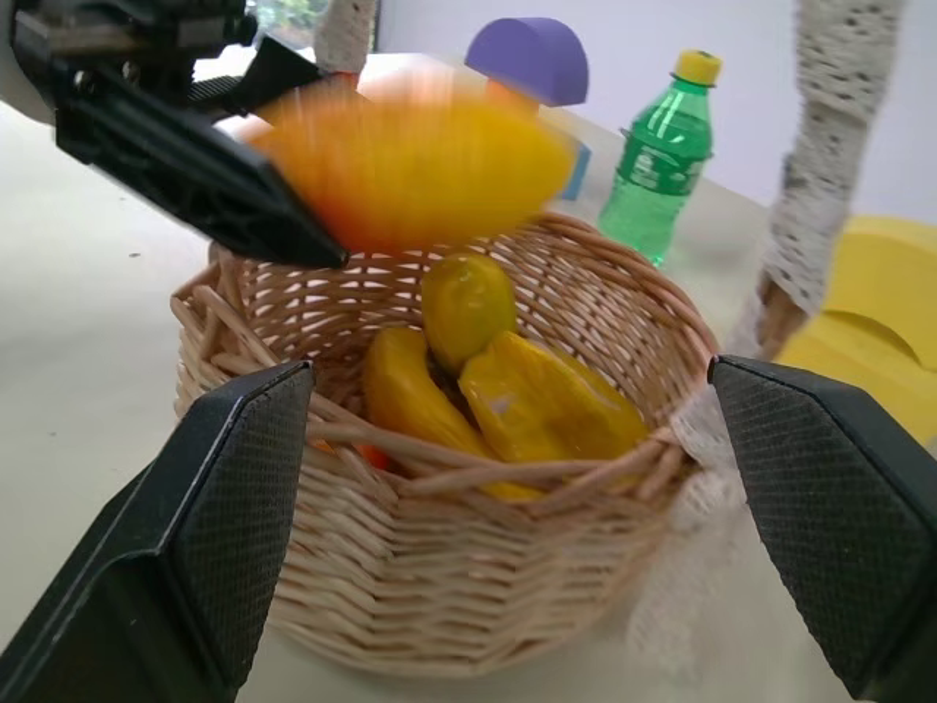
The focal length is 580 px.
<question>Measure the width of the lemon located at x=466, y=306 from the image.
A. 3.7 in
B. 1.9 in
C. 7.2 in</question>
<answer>B</answer>
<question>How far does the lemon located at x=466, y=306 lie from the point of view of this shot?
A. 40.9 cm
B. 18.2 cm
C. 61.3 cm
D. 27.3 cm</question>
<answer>D</answer>
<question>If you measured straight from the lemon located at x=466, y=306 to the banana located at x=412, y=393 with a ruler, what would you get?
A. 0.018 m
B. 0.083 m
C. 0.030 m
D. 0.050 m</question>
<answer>D</answer>
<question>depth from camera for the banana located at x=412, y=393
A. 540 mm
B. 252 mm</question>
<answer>B</answer>
